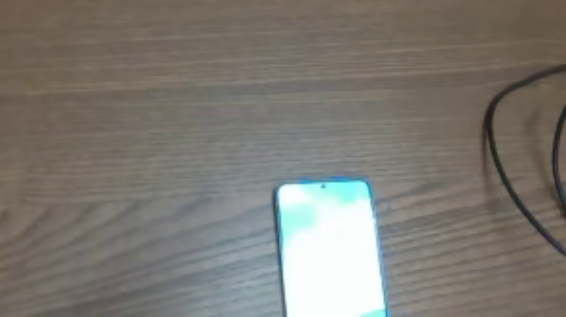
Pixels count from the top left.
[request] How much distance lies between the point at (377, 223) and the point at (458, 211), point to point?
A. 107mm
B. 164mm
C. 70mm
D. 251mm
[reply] C.
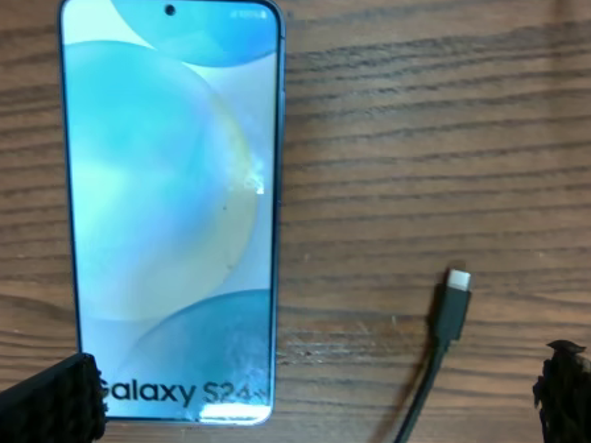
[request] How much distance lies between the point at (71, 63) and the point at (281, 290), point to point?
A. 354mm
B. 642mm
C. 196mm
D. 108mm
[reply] D.
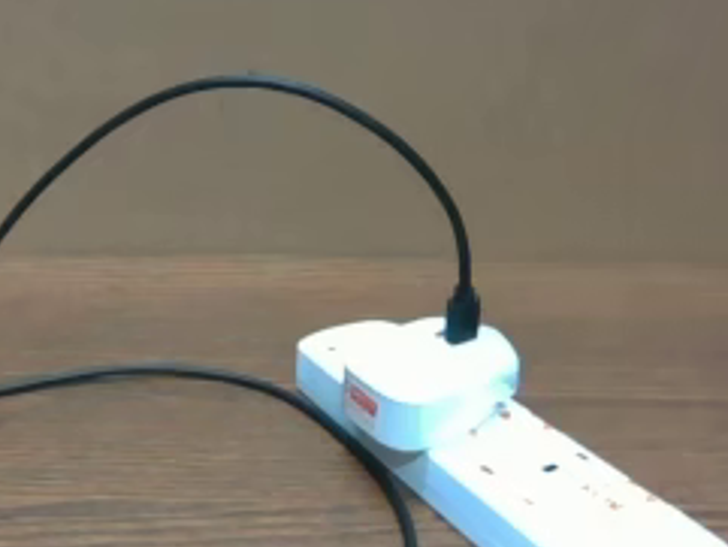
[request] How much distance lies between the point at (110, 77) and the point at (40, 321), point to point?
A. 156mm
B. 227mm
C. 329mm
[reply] A.
